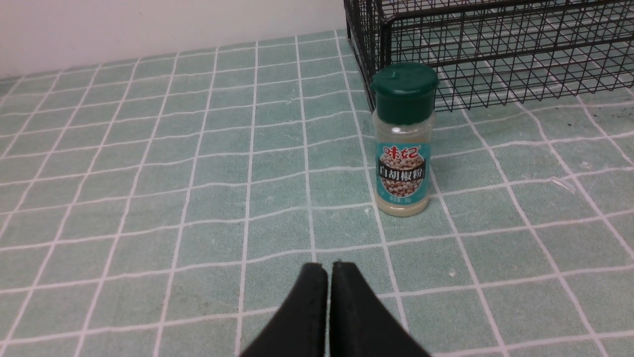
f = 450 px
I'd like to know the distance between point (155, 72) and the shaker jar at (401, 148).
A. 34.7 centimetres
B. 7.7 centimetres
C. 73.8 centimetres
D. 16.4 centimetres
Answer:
A
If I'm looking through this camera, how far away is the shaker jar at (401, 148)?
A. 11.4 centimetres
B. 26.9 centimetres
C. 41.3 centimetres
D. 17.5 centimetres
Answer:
B
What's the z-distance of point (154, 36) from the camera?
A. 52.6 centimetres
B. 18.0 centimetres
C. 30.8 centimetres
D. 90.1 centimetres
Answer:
A
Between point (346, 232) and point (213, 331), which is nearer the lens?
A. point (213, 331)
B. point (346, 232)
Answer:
A
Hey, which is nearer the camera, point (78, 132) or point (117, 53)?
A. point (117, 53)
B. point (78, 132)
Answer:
B
